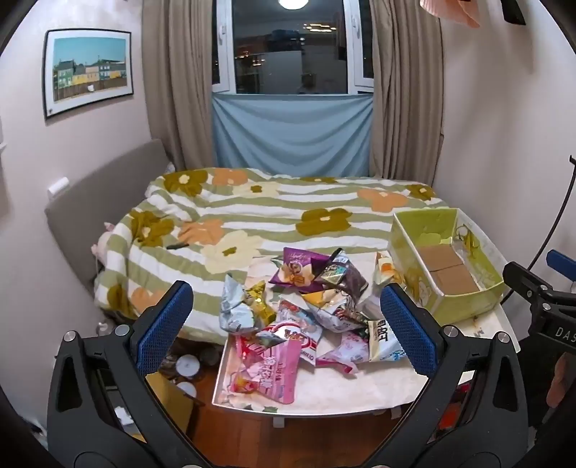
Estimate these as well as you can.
- Camera-wise, the small white table @ (360, 389) or the surface at (251, 116), which is closer?
- the small white table @ (360, 389)
- Okay, the flowered green-striped blanket @ (252, 216) versus the pink bag @ (266, 374): which one's closer to the camera?
- the pink bag
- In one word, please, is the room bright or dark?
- Bright
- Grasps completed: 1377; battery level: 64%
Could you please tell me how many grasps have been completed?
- 1377 grasps
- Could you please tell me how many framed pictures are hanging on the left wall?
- One
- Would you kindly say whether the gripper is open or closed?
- Open
- What distance separates the surface at (159, 76) from the camera? Roughly is fine.
- ~1152 mm
